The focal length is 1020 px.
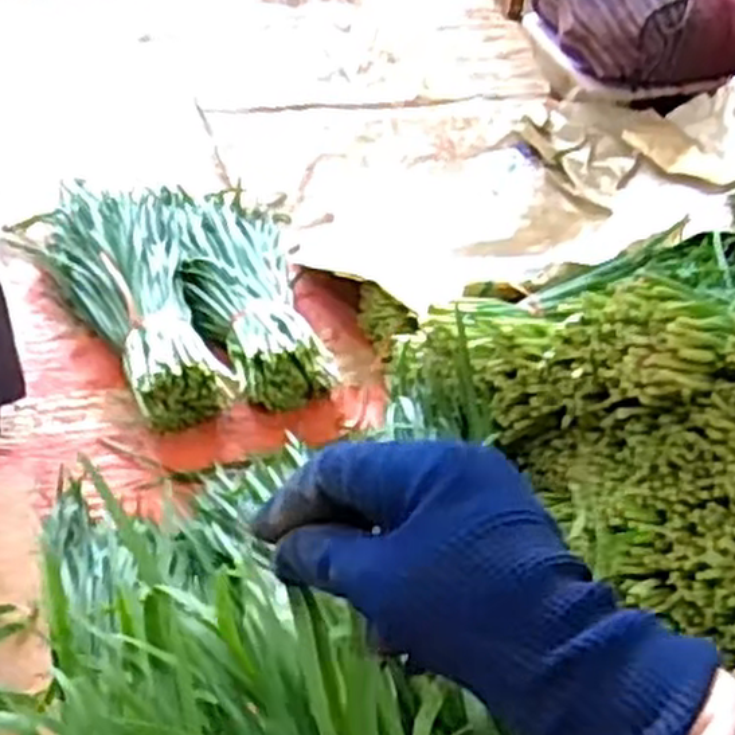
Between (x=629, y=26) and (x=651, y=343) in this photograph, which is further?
(x=629, y=26)

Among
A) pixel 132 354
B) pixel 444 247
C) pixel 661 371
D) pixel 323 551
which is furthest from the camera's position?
pixel 444 247

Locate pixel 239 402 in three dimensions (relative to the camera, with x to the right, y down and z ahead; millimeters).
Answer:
(-159, 44, 1273)

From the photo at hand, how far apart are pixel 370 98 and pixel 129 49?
0.486 m

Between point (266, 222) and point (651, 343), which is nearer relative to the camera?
point (651, 343)

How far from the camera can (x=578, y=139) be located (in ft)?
5.545

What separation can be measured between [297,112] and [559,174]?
20.84 inches

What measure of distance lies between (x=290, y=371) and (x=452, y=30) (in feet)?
4.101

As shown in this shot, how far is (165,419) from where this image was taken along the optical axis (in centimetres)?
118.5

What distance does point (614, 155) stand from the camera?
1.658 metres

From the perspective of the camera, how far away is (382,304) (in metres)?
1.318

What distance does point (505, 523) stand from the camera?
317 millimetres

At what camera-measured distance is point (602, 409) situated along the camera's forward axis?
0.922m

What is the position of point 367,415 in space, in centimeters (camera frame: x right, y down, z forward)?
(0.0, 6.0, 125.5)

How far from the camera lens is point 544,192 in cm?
162.4

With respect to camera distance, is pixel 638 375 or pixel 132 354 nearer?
pixel 638 375

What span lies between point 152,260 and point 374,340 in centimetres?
30.2

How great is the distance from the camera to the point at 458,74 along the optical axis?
6.733 feet

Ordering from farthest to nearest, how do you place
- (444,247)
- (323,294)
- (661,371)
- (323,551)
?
(444,247) → (323,294) → (661,371) → (323,551)

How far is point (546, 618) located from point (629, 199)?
1.385 m

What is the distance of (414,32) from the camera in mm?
2193

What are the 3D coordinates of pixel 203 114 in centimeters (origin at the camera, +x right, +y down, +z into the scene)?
(-29.3, -45.1, 185.7)

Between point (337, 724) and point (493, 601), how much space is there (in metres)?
0.108
